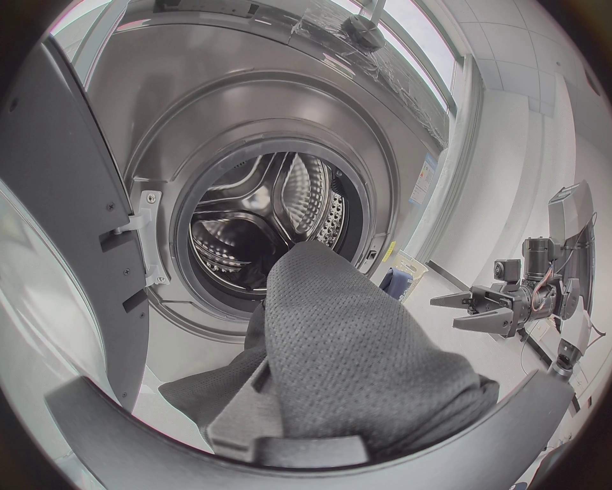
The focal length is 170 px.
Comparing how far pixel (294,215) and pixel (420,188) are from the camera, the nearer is pixel (420,188).
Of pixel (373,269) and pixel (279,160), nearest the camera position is pixel (373,269).
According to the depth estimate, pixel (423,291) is one hundred thirty-one centimetres from the camera.
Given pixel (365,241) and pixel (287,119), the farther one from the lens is pixel (365,241).
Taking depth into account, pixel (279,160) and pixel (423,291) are one hundred sixty centimetres apart.
